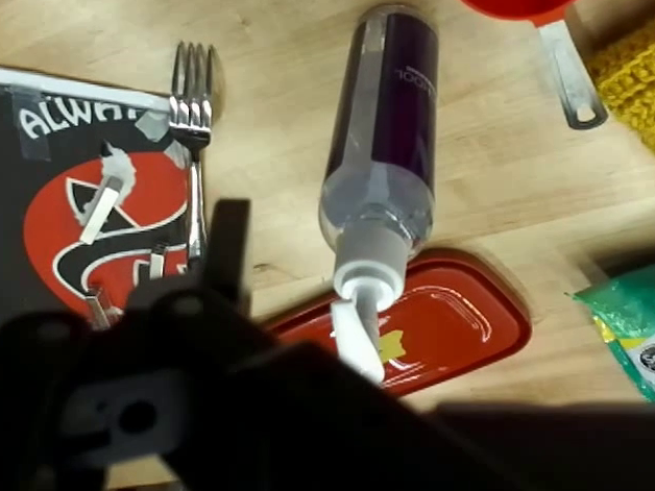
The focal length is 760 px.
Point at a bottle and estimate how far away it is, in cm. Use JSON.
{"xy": [378, 198], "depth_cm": 29.3}
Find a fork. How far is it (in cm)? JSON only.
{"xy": [192, 70], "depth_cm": 44.4}
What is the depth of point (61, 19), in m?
0.441
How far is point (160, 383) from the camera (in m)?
0.111
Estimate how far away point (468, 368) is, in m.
0.577
